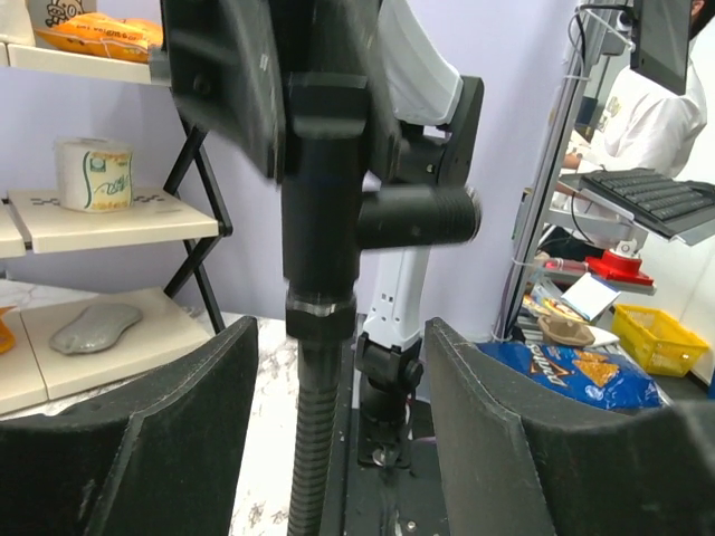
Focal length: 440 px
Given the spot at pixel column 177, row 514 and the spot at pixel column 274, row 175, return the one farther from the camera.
the spot at pixel column 274, row 175
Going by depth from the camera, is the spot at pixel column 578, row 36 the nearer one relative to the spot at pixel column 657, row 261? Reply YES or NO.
YES
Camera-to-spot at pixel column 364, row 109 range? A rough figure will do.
roughly 120 mm
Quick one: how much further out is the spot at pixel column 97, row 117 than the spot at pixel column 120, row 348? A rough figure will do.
roughly 120 mm
